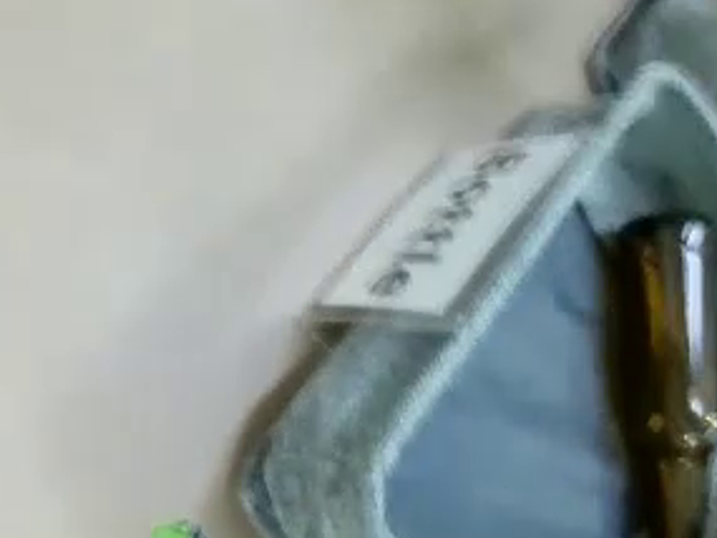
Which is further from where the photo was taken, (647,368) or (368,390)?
(647,368)

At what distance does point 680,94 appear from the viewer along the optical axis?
42.4 cm

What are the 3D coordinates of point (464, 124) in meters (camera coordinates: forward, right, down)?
(0.445, 0.052, -0.071)

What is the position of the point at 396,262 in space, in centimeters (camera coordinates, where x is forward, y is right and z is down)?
(36.4, 1.5, -0.3)

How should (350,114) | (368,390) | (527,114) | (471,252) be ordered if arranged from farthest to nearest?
(527,114) → (350,114) → (471,252) → (368,390)

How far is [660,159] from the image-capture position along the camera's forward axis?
46.1 centimetres

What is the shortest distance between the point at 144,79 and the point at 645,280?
10.20 inches

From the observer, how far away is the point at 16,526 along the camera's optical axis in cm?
29.6

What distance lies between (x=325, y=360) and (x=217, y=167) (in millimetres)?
91

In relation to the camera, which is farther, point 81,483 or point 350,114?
point 350,114

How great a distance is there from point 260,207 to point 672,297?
0.209m

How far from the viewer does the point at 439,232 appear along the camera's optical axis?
366 millimetres

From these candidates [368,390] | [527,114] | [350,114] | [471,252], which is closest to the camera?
[368,390]

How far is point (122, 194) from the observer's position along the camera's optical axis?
341mm

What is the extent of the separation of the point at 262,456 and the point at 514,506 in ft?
0.446

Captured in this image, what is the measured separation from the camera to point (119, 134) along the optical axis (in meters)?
0.345

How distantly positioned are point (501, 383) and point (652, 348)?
0.084 meters

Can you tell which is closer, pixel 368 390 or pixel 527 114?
pixel 368 390

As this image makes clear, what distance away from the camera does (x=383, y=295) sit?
0.349 m

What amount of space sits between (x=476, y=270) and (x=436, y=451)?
0.100 m

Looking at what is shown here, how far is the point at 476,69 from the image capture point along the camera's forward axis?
458 mm

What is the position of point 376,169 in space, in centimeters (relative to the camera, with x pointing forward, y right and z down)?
(41.0, 0.8, -4.5)

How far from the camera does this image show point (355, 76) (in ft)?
1.358
